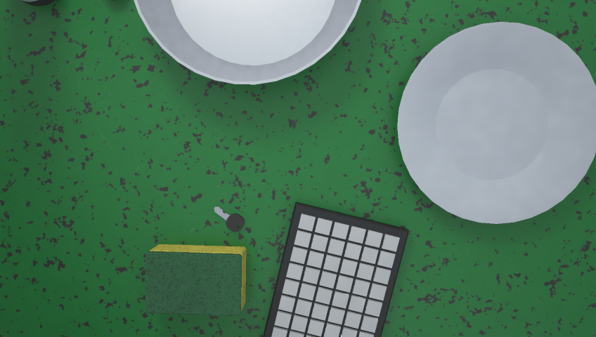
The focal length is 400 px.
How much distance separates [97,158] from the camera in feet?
1.50

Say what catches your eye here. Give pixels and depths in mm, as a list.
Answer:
- key (231,220): 453 mm
- plate (498,123): 436 mm
- sponge (195,279): 426 mm

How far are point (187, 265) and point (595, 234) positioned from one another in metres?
0.45

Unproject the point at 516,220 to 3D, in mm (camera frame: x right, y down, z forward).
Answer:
(236, 56, 427)

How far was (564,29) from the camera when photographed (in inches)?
16.98

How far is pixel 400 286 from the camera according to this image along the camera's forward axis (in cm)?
45.6

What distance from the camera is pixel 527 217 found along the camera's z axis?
0.43m

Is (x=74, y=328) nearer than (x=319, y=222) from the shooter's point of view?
No

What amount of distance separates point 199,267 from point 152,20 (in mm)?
263

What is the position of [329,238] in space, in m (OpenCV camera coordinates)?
(0.036, 0.078, 0.440)

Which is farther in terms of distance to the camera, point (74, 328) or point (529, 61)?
point (74, 328)

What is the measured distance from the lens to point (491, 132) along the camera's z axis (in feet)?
1.43

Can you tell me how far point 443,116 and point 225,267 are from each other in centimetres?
28.9

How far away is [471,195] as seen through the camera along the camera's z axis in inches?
17.13

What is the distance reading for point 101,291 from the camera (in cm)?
46.7

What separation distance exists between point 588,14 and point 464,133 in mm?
183

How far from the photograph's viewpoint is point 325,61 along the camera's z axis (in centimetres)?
44.1
